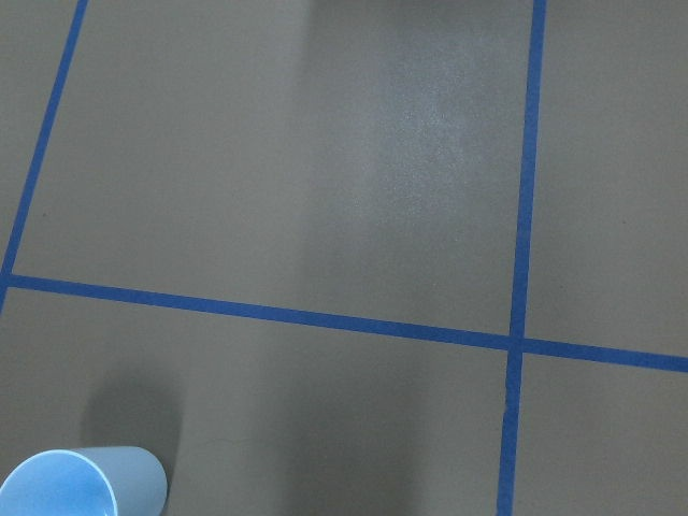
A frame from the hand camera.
what is distance of the surface at x=189, y=258 to the camera
Answer in mm. No need to be exact.

386 mm

Could you tell me how far apart the surface at x=89, y=325 and the surface at x=189, y=258 really are (mm)? No need to be exact.

93 mm

how far the surface at x=565, y=396 from the surface at x=428, y=28
Answer in mm. No need to be exact.

300 mm

What distance separates the surface at x=166, y=249 from the camera (mm)? No need to be exact.

390 mm

Work out how far the surface at x=70, y=231 is from the camera's viewpoint. Answer in mm. No need to be exact.

403 mm

What's the camera depth reading for the surface at x=428, y=28 (mm)? No need to be exact.

404 mm

Determine the distance from the surface at x=461, y=131 to the surface at x=166, y=249. Answer in mm. No need to be exact.

248 mm

How far does the camera sit from the surface at x=461, y=131 (mm)? No need to be exact.

382 mm

